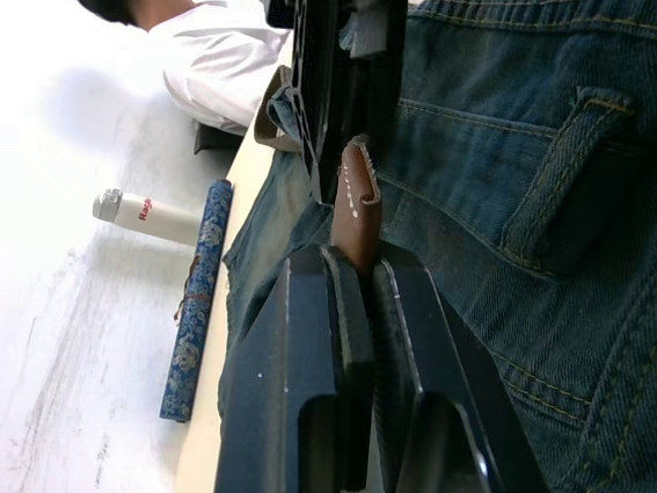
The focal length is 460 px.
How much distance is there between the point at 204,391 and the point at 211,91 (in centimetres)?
56.8

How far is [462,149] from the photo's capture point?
0.193 metres

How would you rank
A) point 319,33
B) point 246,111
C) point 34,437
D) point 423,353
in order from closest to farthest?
point 423,353, point 319,33, point 34,437, point 246,111

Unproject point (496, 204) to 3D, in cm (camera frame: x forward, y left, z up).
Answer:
(16.5, -6.0, 1.5)

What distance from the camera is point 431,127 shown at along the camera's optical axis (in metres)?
0.222

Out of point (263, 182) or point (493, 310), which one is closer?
point (493, 310)

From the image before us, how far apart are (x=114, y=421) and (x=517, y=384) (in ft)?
2.047

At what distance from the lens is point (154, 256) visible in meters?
0.814

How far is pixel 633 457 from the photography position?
0.349 ft

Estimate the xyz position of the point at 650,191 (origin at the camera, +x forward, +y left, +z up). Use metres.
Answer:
(0.122, -0.085, 0.014)

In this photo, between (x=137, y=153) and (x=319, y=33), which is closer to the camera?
(x=319, y=33)

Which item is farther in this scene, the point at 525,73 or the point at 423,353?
the point at 525,73

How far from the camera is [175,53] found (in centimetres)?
88.3

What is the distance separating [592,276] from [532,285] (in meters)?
0.021

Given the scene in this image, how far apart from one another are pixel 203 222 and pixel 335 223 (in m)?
0.686

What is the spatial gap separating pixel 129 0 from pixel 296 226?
0.794 metres

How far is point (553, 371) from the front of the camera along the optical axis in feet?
0.428

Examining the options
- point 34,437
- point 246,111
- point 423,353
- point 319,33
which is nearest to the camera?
point 423,353

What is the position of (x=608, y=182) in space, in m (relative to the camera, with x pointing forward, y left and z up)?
(0.126, -0.077, 0.017)

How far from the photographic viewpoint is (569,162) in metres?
0.132

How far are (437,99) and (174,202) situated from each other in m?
0.778

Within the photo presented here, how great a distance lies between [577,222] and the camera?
0.131m

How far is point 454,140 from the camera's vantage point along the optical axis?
0.200 m
